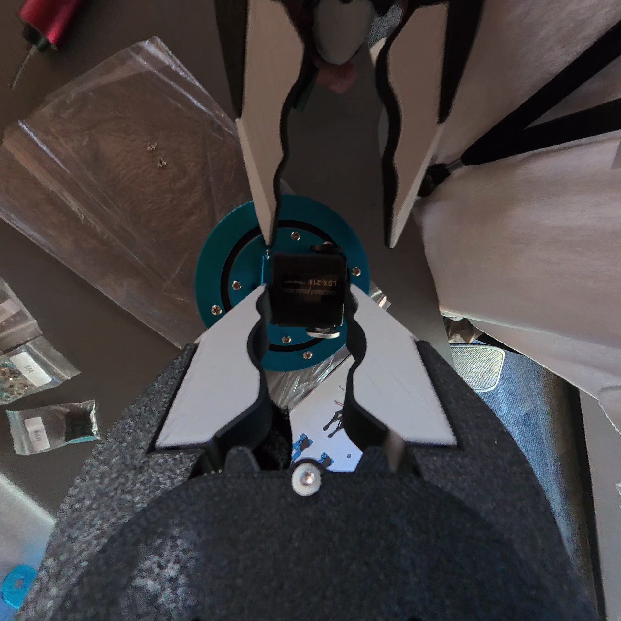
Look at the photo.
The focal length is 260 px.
Q1. Depth reading at point (482, 329)?
A1. That's 28.9 centimeters.

Q2. What depth would a depth sensor at the camera report for the red screwdriver near (47, 23)?
A2. Roughly 16.4 centimeters from the viewpoint.

Q3. What distance is the black servo near (307, 289) from the camera at?
A3. The black servo near (307, 289) sits about 14.1 centimeters away.

Q4. depth of point (82, 334)
A4. About 21.5 centimeters.

